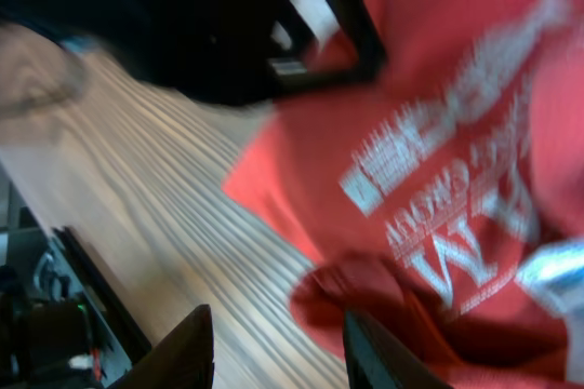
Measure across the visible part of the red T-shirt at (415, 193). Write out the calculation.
Actual size ≈ 19.4 cm
Edge pixels: (228, 193), (576, 193)
Size in the image = 576 − 228 = 348 px
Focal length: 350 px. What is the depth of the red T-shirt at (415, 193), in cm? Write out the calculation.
Distance from the camera = focal length × actual size / size in the image = 350 × 19.4 / 348 = 19.5 cm
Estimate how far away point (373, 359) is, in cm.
6.9
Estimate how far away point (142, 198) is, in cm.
34.0
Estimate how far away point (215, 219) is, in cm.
27.5
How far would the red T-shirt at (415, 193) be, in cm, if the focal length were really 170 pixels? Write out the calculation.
Distance from the camera = focal length × actual size / size in the image = 170 × 19.4 / 348 = 9.5 cm
